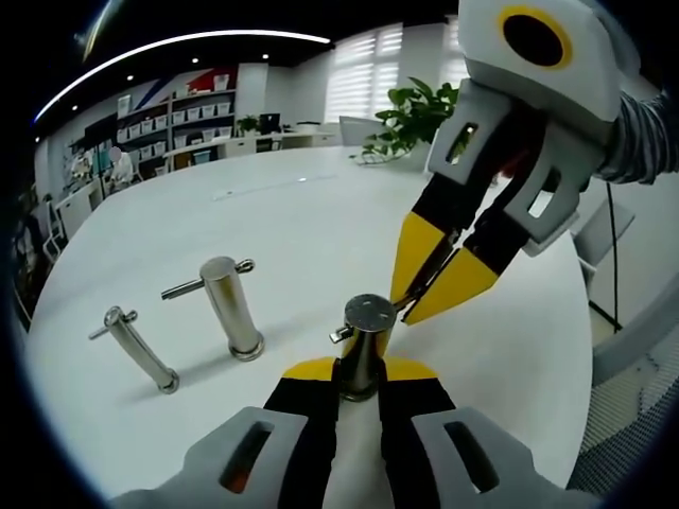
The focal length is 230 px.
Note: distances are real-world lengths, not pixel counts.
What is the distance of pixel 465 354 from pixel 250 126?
11.454ft

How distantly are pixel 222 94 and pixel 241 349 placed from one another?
5464 millimetres

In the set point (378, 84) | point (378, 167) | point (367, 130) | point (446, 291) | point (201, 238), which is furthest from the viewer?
point (378, 84)

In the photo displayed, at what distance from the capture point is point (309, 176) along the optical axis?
1.651 feet

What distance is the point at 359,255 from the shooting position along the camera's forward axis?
235 millimetres

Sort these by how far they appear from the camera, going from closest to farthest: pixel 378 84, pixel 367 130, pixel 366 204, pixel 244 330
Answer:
pixel 244 330 → pixel 366 204 → pixel 367 130 → pixel 378 84

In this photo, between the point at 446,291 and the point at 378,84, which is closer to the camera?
the point at 446,291

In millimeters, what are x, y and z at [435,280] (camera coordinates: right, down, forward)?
(36, 9, 94)

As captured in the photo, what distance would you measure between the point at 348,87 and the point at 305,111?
4.653ft

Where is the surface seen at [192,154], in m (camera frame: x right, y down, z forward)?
(-3.207, -2.105, 3.257)

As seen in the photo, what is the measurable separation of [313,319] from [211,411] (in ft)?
0.320

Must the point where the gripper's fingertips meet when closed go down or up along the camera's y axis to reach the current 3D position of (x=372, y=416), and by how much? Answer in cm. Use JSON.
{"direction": "down", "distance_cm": 2.7}

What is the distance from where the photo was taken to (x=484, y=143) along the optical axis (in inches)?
3.17

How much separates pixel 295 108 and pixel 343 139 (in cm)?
429.8

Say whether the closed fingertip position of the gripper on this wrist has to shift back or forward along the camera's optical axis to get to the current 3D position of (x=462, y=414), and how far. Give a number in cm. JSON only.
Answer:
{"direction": "back", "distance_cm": 6.2}

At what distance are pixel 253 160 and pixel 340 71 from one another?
3.876 metres

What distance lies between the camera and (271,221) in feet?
0.944

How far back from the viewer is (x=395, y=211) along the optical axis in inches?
13.73

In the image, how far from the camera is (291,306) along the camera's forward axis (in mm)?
165

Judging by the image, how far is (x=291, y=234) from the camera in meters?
0.259

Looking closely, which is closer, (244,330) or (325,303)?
(244,330)

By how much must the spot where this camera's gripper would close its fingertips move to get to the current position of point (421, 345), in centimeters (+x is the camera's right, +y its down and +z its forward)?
(4.4, 0.1, 2.9)

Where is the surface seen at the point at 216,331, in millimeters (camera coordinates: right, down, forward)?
(-99, 51, 135)

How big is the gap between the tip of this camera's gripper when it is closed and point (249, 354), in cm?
6.9

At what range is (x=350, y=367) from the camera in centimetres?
9.6

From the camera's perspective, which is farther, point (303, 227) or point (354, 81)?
point (354, 81)

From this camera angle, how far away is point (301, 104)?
13.344 feet
